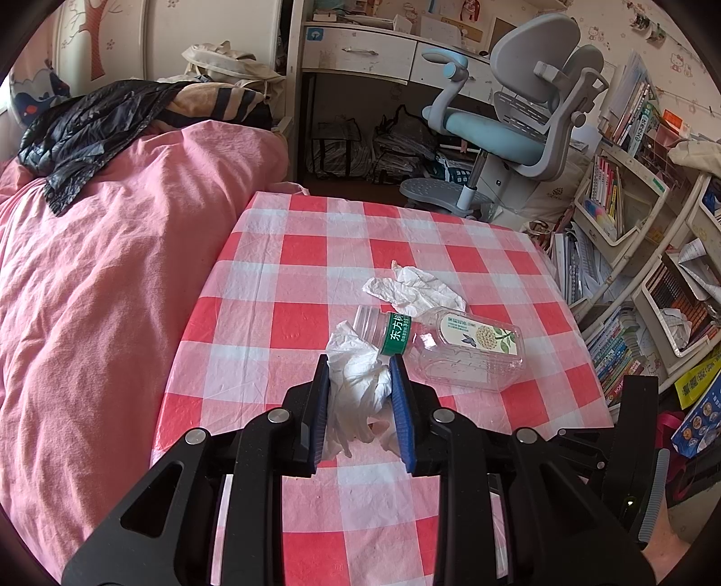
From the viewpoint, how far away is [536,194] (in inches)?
31.40

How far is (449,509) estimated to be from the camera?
0.045 m

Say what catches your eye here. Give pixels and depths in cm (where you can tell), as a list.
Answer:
- crumpled white tissue (361,383): 11.7 cm
- checked tabletop (271,316): 26.9 cm
- empty clear bottle (455,345)

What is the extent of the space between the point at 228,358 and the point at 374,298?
0.165 meters

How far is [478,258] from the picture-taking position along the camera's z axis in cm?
38.3

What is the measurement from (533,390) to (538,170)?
1.951 ft

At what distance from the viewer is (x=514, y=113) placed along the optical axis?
541 millimetres

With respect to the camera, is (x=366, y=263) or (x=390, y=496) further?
(x=366, y=263)

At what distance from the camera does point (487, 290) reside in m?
0.343

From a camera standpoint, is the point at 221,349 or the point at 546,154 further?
the point at 546,154

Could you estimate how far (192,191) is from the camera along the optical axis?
0.331 meters

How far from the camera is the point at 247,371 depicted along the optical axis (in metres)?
0.226

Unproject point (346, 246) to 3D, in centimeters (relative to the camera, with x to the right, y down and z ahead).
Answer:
(-1.6, -6.0, 35.4)

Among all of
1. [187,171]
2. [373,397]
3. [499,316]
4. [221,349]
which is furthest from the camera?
[187,171]

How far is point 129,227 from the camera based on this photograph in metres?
0.245

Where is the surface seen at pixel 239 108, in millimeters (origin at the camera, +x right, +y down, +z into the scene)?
(-283, -437, 508)

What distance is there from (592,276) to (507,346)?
2.870ft

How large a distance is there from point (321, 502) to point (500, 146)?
2.568ft
